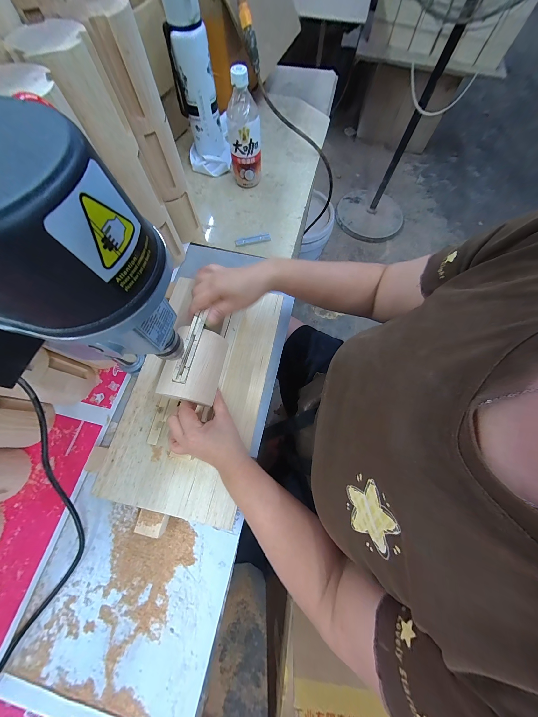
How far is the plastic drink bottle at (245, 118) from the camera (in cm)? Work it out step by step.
Opposite edges: (240, 63), (247, 188)
Actual size ≈ 26.8 cm
Size in pixels = √((247 - 240)² + (188 - 63)²) = 125 px
Focal length ≈ 230 px
Depth = focal length × actual size / size in pixels = 230 × 26.8 / 125 = 49.3 cm
